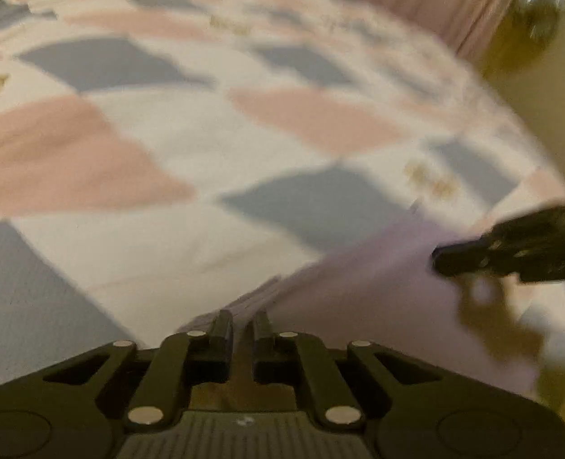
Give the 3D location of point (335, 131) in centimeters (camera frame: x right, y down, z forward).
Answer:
(5.8, -10.3, 34.1)

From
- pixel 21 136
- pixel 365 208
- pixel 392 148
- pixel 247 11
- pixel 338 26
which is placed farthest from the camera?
pixel 338 26

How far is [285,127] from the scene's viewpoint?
31.9cm

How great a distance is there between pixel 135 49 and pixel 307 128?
0.21m

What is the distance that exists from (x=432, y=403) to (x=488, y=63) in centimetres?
239.1

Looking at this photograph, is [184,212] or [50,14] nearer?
[184,212]

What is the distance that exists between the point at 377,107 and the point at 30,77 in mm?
406

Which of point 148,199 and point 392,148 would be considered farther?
point 392,148

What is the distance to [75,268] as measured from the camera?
0.489ft

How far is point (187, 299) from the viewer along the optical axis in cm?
17.0

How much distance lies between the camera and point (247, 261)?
20.7 cm

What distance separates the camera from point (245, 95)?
325mm

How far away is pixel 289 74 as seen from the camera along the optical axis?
0.39m

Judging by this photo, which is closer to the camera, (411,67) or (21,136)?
(21,136)

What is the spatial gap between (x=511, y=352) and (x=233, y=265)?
0.24 metres

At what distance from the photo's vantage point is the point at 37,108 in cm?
19.7

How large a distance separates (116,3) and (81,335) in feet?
1.61

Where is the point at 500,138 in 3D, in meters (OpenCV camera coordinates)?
(0.424, -0.173, 0.526)

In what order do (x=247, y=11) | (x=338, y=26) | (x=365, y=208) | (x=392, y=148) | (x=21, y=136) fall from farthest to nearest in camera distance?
(x=338, y=26), (x=247, y=11), (x=392, y=148), (x=365, y=208), (x=21, y=136)

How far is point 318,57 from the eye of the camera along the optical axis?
461 millimetres

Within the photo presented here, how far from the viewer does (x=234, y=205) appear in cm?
24.0

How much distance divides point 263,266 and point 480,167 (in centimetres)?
40.6

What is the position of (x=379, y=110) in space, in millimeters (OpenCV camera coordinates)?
(131, -155, 409)
